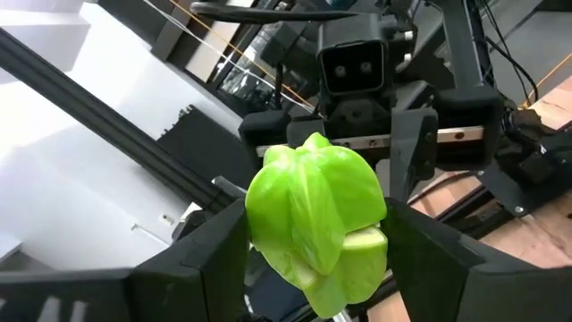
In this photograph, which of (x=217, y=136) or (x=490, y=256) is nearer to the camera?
(x=490, y=256)

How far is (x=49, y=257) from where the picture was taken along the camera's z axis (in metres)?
2.885

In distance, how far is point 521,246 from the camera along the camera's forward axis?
1.287ft

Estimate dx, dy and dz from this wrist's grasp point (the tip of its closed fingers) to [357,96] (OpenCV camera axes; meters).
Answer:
(0.036, -0.064, 0.094)

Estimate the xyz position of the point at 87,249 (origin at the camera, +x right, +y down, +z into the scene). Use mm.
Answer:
(-2021, 876, 2840)

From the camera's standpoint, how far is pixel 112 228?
2.717 m

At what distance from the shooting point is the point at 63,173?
98.59 inches

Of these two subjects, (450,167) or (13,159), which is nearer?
(450,167)

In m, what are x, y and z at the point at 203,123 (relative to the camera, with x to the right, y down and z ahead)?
(-1.024, -0.441, 3.387)

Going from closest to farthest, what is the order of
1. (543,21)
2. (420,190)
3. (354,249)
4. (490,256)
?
1. (490,256)
2. (354,249)
3. (420,190)
4. (543,21)

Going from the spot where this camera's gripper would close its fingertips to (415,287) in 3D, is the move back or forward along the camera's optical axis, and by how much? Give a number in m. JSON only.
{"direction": "back", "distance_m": 0.029}

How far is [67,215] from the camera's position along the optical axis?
2.664 metres

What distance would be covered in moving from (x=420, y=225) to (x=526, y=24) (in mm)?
3082

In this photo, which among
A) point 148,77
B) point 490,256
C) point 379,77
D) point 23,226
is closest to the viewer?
point 490,256

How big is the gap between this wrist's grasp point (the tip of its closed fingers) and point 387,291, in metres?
0.486

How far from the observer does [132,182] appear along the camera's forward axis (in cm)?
282.2

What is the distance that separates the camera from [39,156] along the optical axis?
8.057 ft

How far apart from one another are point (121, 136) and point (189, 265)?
1.407 feet

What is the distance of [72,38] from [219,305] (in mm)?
3863

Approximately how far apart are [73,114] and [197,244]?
45.6cm

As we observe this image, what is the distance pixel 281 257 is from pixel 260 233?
0.038 ft

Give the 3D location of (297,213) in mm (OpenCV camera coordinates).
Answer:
(2, 16, 91)

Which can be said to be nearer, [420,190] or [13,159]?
[420,190]

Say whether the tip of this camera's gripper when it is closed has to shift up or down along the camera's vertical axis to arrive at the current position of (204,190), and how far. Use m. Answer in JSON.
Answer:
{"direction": "down", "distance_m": 0.028}

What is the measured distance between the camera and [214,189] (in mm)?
464

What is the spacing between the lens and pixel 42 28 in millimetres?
2549

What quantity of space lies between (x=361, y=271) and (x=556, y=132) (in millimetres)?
466
